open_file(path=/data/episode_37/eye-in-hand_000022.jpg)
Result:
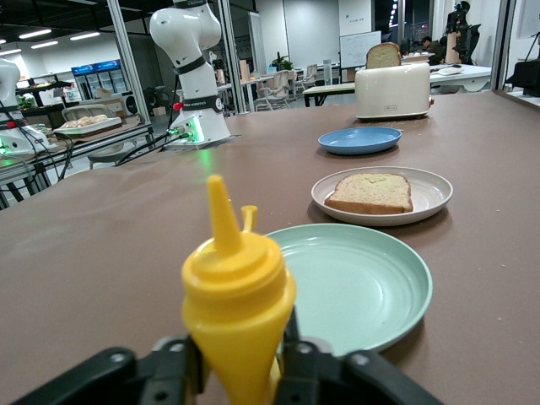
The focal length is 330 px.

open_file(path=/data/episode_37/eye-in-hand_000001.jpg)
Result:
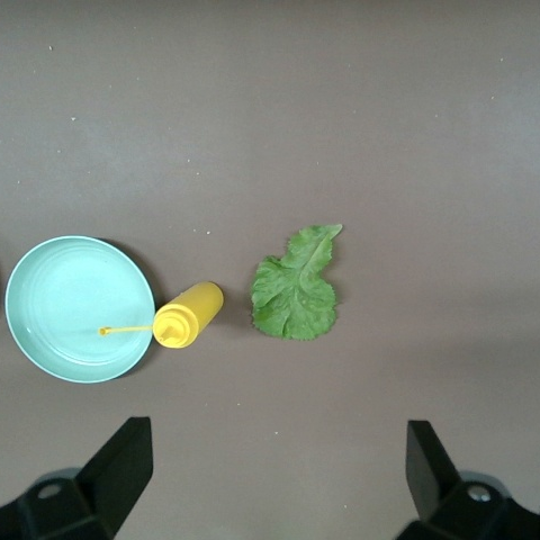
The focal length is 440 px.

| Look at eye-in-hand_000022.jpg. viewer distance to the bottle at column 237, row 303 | 103 millimetres |
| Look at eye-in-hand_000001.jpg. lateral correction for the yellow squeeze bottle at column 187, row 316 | Left |
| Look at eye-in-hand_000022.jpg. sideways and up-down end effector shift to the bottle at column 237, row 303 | Left by 0 millimetres / up by 35 millimetres |
